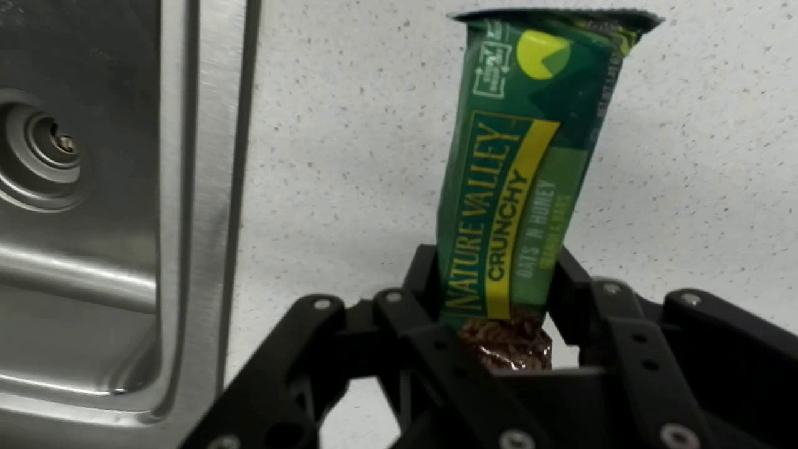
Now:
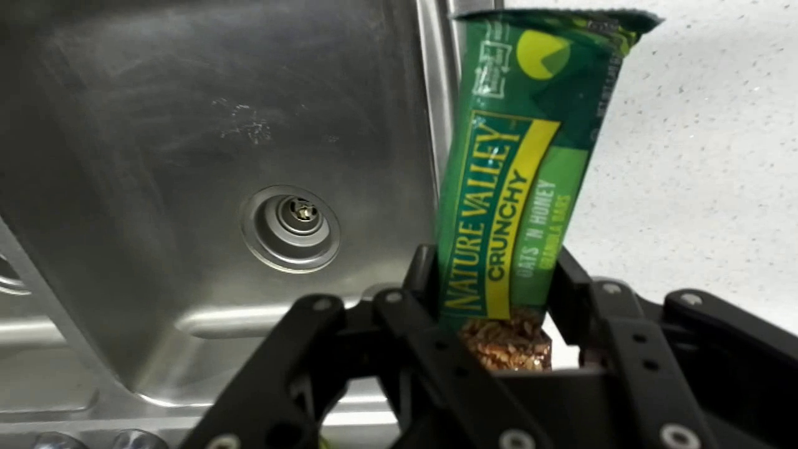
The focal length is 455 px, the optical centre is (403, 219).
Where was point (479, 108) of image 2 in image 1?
moved
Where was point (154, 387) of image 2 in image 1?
out of view
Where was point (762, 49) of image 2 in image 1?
hidden
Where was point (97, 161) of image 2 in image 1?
out of view
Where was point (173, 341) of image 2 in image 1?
out of view
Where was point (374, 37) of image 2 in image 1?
out of view
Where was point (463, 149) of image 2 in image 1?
moved
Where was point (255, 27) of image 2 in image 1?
out of view
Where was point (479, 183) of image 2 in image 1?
moved
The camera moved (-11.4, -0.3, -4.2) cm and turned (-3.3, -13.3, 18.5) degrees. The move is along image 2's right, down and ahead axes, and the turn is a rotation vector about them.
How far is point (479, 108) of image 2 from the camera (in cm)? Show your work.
Match in image 1: it moved, so can't triangulate
Estimated depth ~ 11.9 cm
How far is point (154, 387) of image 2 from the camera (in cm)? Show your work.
Match in image 1: out of view, so can't triangulate
Estimated depth ~ 50.1 cm
